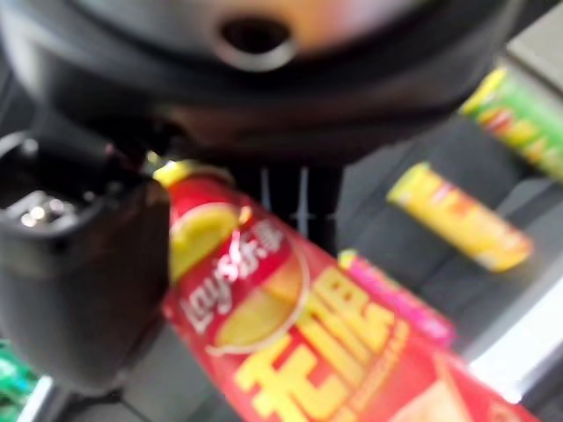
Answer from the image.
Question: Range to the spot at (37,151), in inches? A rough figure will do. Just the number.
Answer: 2

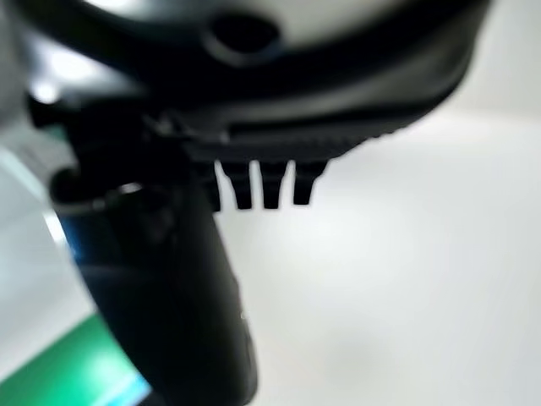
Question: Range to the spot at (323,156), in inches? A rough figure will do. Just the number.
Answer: 3

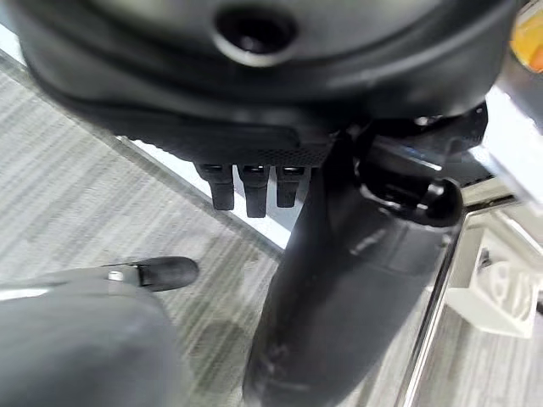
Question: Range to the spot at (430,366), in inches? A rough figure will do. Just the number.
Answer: 29

